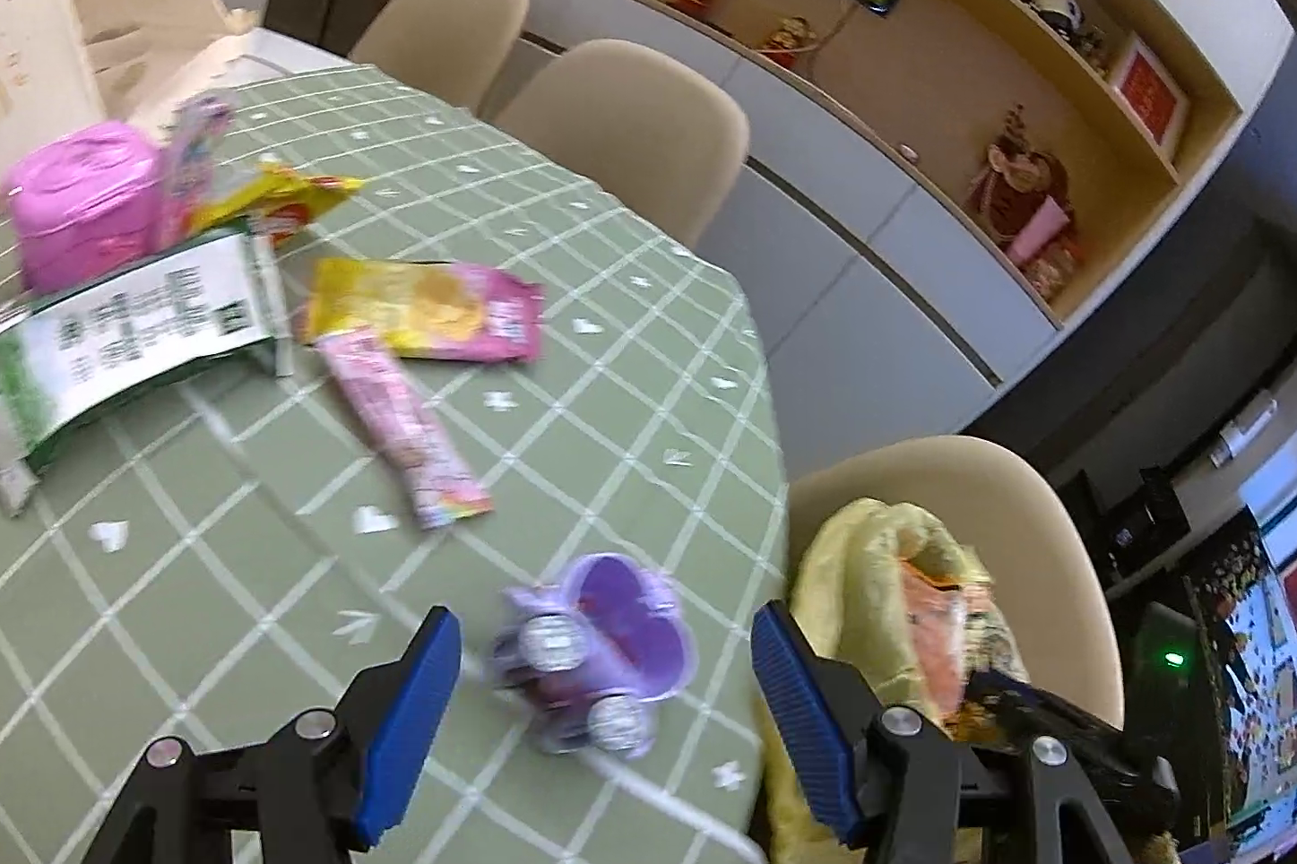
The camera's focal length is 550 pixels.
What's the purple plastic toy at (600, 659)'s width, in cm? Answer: 7.4 cm
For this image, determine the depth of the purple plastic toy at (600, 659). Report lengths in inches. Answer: 7.0 in
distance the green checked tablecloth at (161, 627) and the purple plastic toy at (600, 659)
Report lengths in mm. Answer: 165 mm
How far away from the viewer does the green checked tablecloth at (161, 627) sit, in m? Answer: 0.150 m
